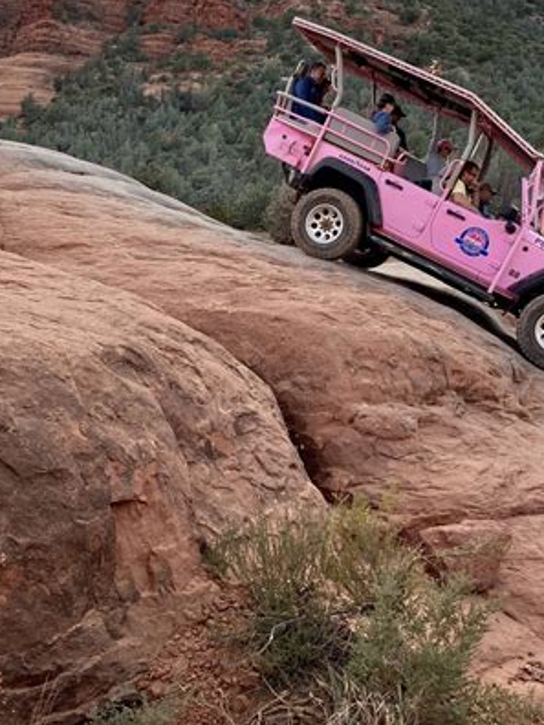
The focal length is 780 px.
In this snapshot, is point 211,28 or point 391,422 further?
point 211,28

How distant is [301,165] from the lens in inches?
296

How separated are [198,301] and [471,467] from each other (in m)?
2.14

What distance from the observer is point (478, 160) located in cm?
736

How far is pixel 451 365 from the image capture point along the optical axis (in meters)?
5.91

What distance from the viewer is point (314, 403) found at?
16.9 feet

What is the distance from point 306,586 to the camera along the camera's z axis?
3.14 m

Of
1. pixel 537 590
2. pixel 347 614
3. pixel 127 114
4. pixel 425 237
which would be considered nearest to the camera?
pixel 347 614

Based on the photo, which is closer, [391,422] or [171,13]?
[391,422]

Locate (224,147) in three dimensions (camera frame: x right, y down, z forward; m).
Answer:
(-2.22, -10.05, 35.99)

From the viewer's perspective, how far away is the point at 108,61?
5248cm

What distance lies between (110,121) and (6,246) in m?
38.8

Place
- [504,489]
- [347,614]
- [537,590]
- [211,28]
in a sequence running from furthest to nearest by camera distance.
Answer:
[211,28]
[504,489]
[537,590]
[347,614]

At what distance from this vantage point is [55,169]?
7.68m

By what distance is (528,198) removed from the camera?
705 cm

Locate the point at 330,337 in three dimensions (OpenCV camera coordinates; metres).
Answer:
(0.41, -0.17, 5.40)

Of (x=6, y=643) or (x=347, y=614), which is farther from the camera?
(x=347, y=614)

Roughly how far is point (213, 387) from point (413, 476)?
1.49 m

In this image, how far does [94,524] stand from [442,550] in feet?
7.15

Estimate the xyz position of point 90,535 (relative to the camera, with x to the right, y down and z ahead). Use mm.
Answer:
(-620, 589, 2745)

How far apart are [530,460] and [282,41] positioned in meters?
48.8

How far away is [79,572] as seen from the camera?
8.82 ft

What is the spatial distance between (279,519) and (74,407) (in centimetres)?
120
